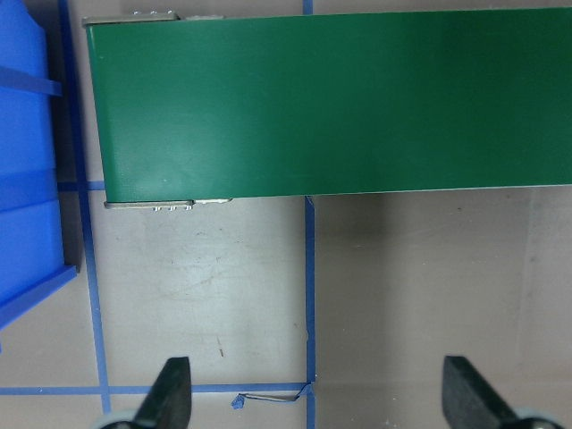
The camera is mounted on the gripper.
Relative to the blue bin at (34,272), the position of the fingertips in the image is lower.
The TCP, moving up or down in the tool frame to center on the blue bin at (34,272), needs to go 2.1 cm down.
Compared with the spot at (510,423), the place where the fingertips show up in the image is higher.
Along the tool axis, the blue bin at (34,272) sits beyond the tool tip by 22.7 cm.
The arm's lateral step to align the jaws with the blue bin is 25.4 cm left.
